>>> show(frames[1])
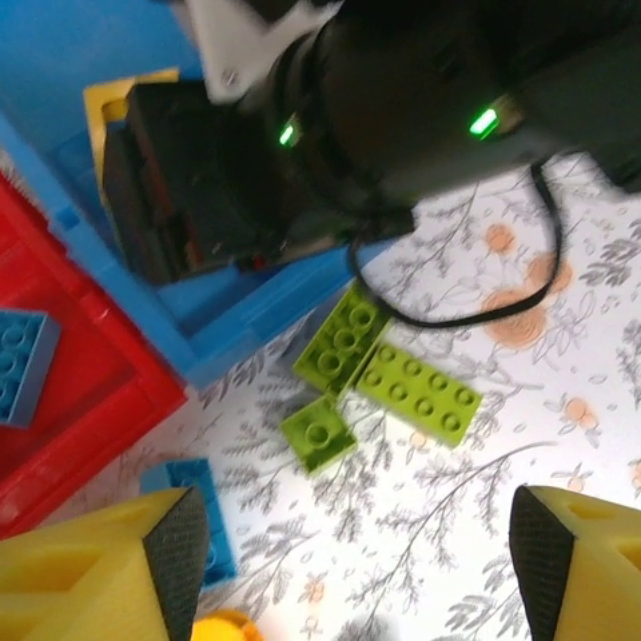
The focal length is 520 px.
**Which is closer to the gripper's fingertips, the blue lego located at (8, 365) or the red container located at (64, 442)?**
The red container.

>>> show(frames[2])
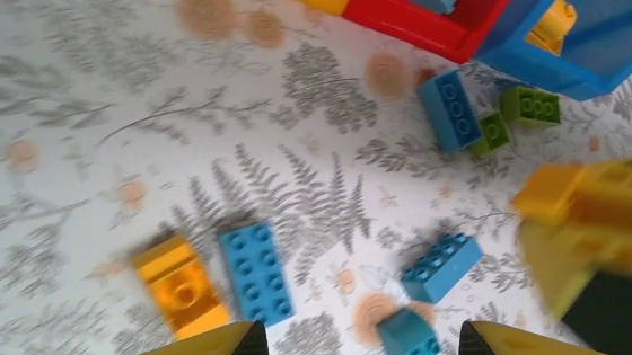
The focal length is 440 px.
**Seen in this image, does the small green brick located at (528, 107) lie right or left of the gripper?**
Right.

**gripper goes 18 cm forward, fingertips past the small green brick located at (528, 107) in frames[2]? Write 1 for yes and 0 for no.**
0

